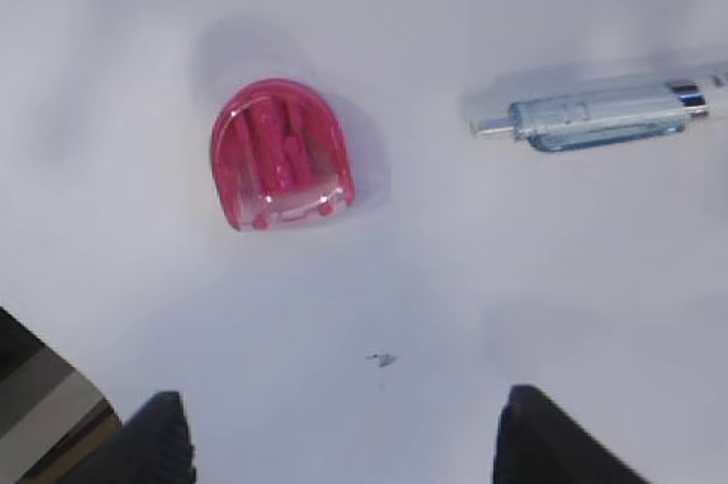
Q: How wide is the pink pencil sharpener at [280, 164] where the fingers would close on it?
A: 36mm
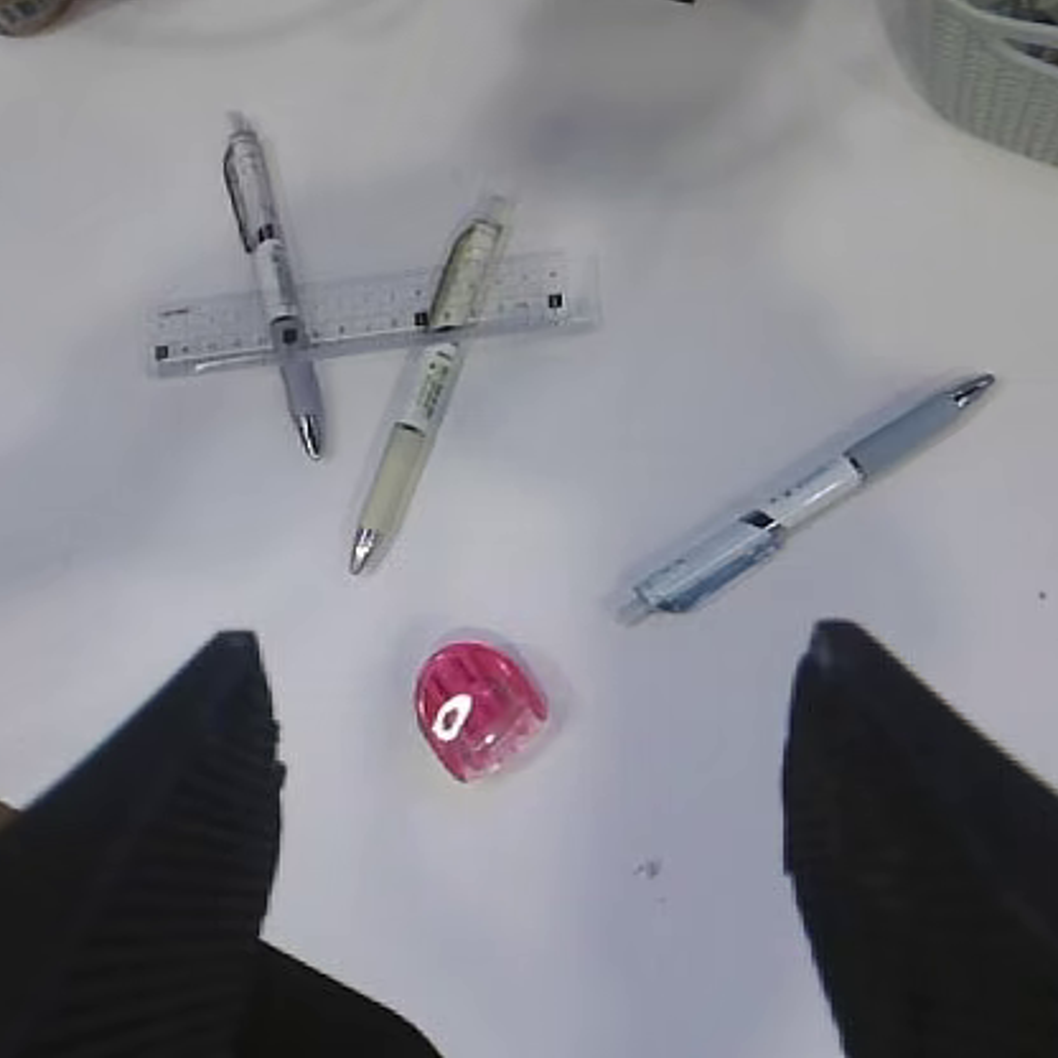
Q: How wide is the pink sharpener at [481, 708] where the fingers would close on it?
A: 36mm
